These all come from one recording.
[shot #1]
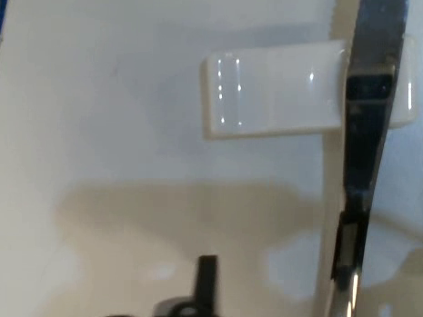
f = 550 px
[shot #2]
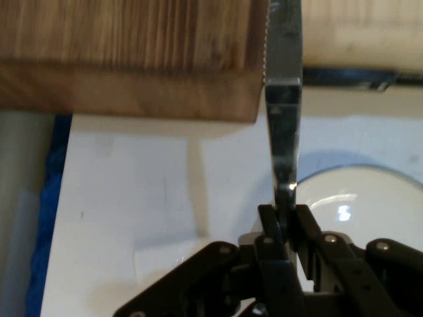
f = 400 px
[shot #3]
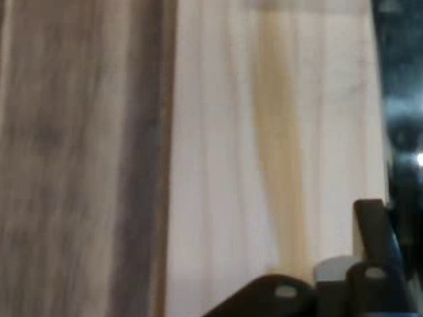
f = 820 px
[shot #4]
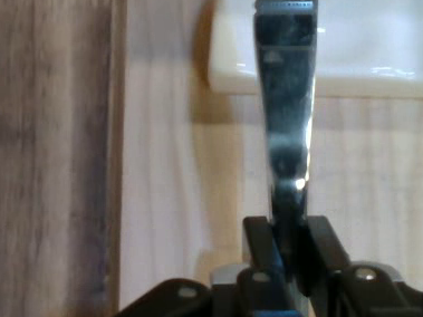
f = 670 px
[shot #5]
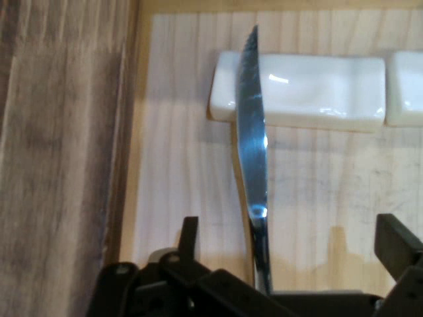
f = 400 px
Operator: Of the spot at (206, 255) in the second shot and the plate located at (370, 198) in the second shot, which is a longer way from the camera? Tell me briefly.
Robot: The plate located at (370, 198) in the second shot.
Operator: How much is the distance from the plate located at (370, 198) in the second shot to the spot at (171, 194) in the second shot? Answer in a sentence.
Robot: That's roughly 18.3 centimetres.
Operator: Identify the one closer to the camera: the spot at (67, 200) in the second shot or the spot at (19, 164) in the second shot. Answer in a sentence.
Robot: The spot at (67, 200) in the second shot is closest.
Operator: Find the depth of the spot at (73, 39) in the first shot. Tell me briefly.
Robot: Roughly 22.0 centimetres from the viewpoint.
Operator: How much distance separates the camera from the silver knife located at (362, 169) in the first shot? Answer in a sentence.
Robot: The depth is 19.4 centimetres.
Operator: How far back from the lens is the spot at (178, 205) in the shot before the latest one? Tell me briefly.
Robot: About 29.0 centimetres from the camera.
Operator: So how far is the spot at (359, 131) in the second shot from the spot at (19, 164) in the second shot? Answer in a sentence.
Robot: They're about 57.3 centimetres apart.
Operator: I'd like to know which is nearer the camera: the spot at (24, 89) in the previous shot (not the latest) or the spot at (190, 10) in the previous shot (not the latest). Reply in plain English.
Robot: Should be the spot at (24, 89) in the previous shot (not the latest).
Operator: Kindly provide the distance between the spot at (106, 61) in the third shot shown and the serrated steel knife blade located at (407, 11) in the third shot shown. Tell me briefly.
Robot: roughly 10.4 centimetres
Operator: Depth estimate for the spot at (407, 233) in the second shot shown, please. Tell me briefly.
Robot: Estimated at 35.6 centimetres.
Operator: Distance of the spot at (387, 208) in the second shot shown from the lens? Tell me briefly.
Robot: Around 35.7 centimetres.
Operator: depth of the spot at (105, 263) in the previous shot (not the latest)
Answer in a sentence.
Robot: The depth is 17.7 centimetres.
